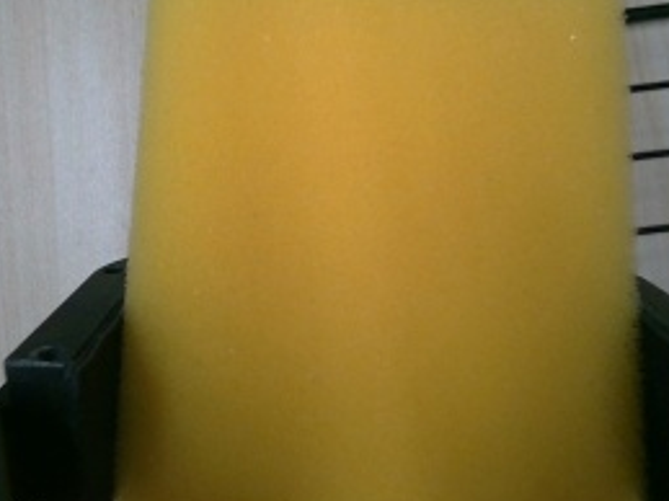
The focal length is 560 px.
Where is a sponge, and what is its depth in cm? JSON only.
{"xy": [378, 256], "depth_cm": 7.1}
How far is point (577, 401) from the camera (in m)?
0.070
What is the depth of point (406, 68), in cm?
7.2
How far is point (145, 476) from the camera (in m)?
0.071
